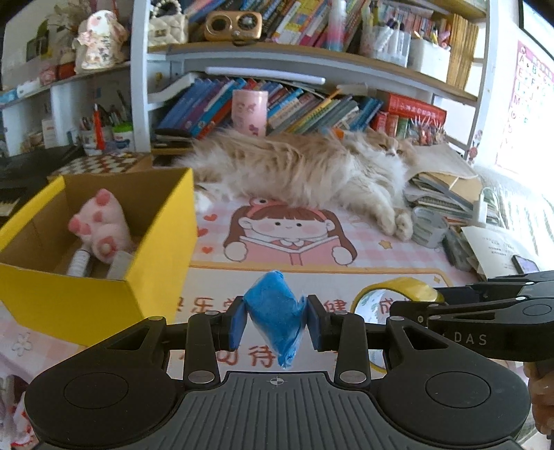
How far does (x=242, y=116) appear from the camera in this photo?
55.9cm

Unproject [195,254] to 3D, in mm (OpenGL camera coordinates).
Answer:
(-118, -22, -355)

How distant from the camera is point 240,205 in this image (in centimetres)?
47.5

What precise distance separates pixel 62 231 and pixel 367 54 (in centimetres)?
72.1

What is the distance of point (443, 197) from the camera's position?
0.471m

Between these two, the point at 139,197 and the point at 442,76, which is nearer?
the point at 139,197

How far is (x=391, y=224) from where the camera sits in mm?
436

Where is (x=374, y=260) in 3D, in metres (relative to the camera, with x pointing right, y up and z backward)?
(0.147, -0.034, -0.379)

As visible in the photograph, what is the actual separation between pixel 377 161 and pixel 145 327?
0.507 meters

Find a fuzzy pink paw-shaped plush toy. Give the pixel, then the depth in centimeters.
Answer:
(100, 225), 28.0 centimeters

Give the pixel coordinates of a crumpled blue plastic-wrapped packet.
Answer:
(275, 312)

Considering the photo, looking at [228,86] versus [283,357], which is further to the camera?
[228,86]

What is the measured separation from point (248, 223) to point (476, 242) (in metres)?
0.412

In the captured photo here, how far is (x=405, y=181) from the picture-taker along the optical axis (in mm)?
490

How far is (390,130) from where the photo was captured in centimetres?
68.6

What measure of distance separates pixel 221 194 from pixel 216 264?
0.605 feet

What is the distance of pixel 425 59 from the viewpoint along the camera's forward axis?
17.32 inches

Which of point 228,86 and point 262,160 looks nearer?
point 262,160

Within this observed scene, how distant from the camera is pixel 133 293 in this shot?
160mm

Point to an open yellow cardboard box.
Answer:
(104, 301)
